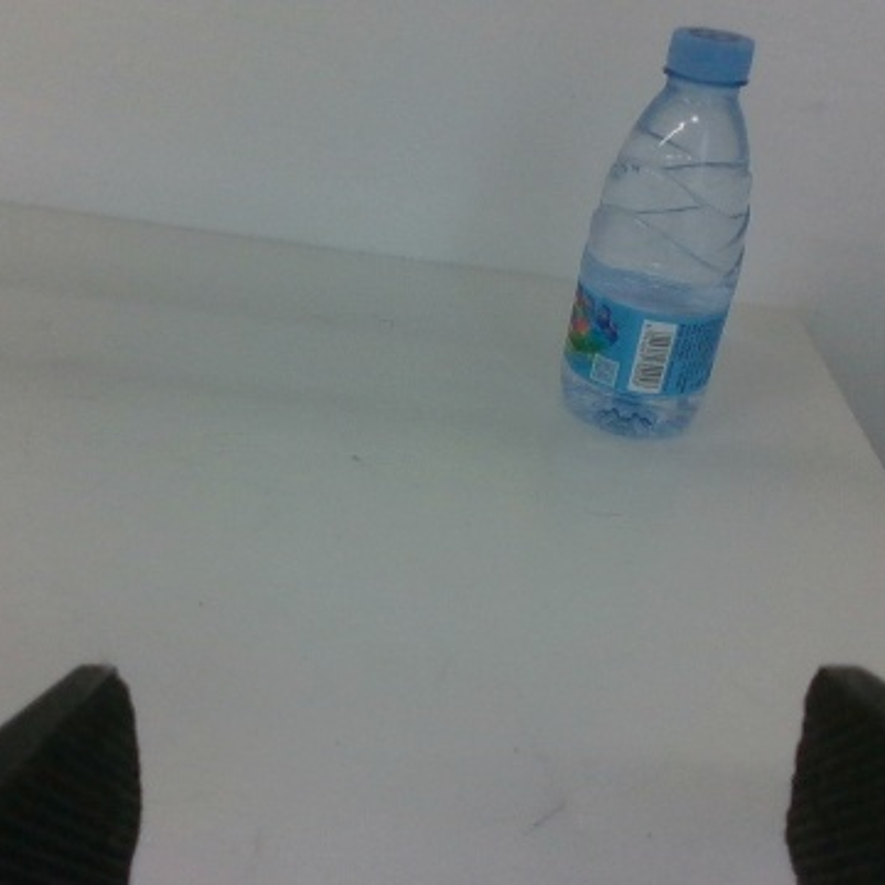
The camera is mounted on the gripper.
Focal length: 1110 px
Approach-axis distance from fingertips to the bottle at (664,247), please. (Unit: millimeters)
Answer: ~347 millimeters.
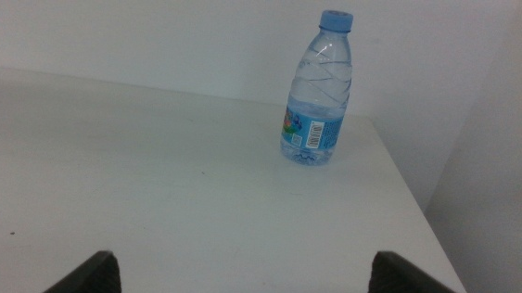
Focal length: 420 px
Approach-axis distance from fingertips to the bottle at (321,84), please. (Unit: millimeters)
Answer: ~347 millimeters.
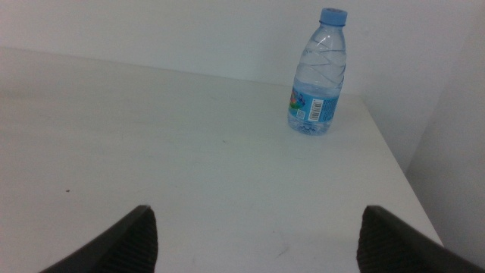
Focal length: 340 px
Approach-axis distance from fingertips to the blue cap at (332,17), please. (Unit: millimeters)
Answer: ~345 millimeters.
